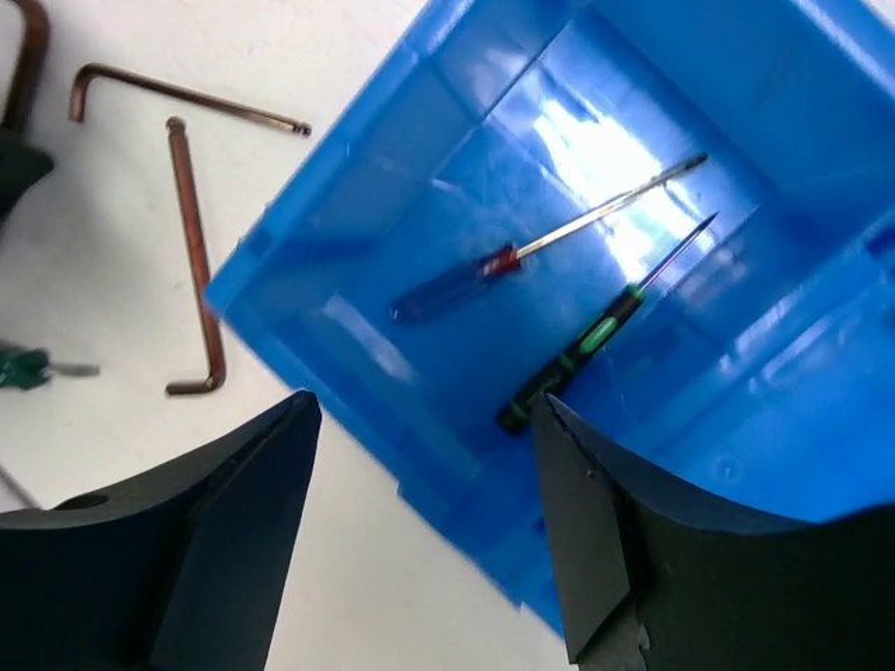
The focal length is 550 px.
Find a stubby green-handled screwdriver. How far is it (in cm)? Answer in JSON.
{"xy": [561, 371], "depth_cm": 28.1}
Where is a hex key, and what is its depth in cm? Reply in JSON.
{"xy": [91, 70], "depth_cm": 30.6}
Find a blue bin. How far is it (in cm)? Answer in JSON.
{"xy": [511, 112], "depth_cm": 26.7}
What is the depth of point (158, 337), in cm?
33.5
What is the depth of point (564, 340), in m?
0.284
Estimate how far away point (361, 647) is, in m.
0.353
